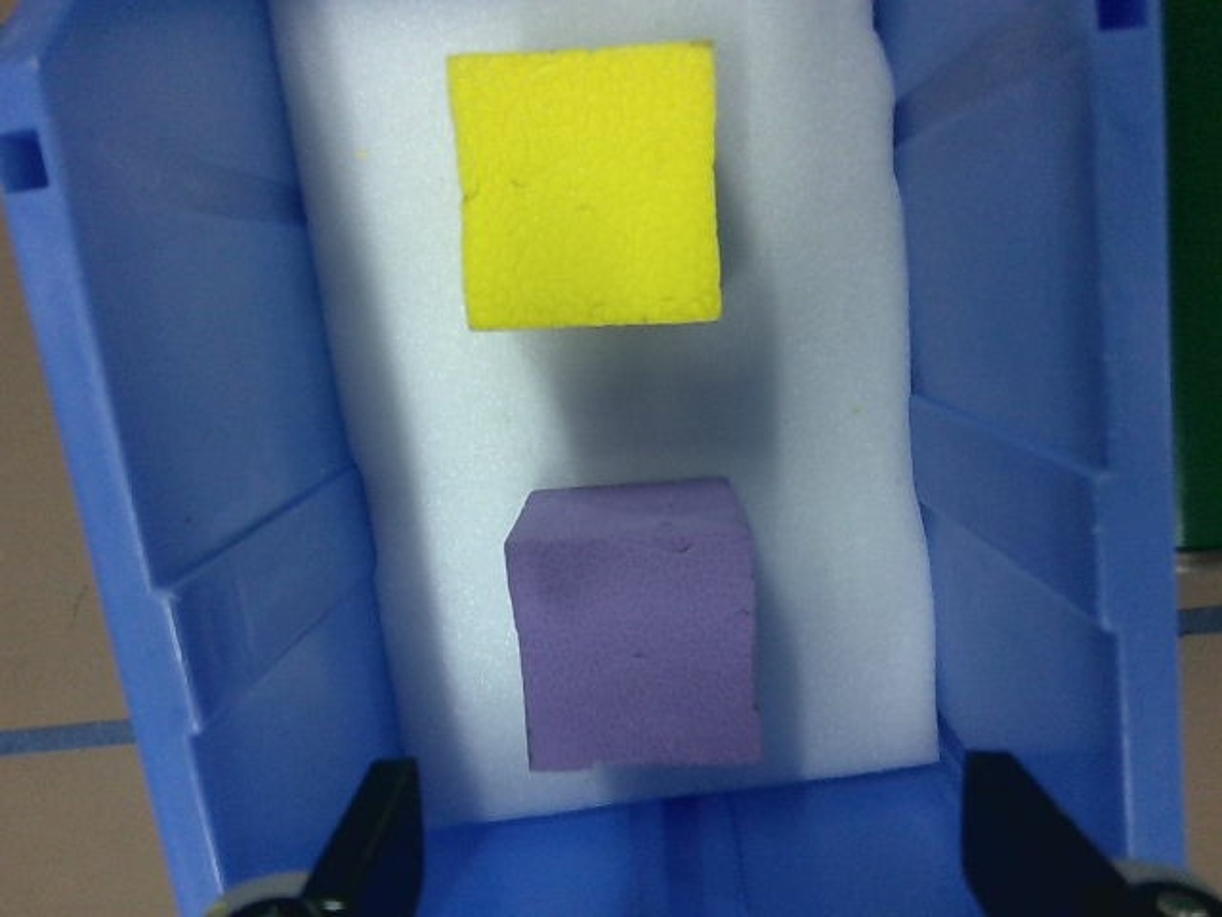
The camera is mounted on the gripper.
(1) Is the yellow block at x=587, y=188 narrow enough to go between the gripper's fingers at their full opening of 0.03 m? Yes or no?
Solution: No.
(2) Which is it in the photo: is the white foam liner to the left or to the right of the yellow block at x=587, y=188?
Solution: Right.
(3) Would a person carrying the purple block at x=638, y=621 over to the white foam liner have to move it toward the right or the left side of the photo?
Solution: Right.
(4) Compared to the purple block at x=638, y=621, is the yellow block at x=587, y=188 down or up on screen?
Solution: Up.
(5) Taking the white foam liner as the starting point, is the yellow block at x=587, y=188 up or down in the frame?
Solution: Up.
